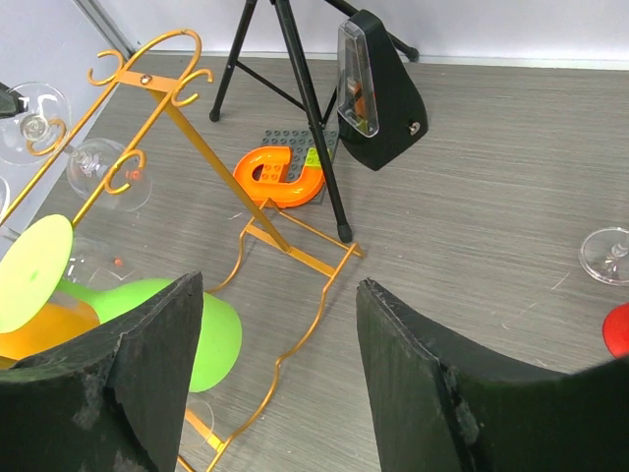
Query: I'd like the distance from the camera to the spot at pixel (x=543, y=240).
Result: 0.515 m.
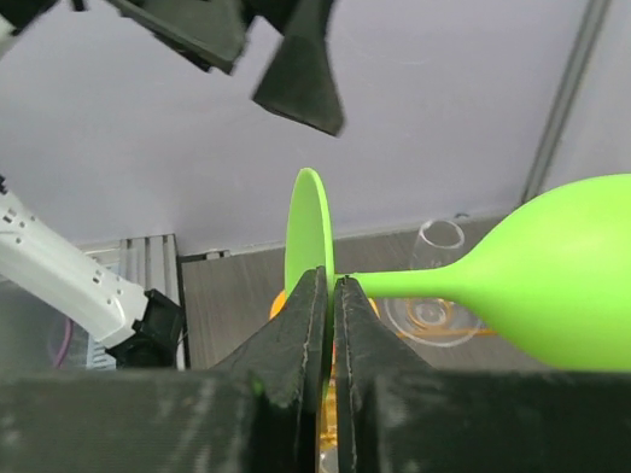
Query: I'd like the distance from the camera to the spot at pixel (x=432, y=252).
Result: 0.675 m.
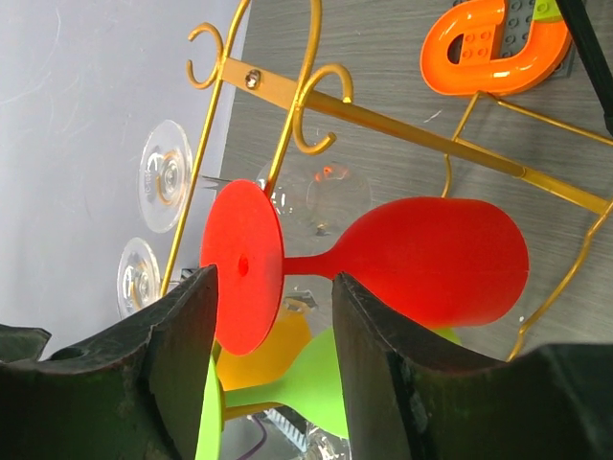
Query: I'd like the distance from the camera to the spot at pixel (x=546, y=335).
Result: 0.404 m.
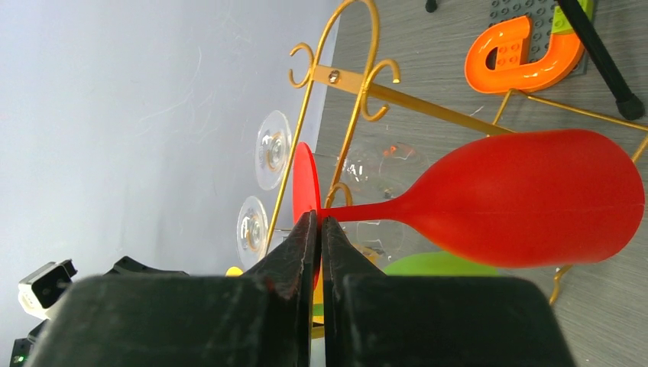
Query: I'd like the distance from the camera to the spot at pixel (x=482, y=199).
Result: 0.162 m.
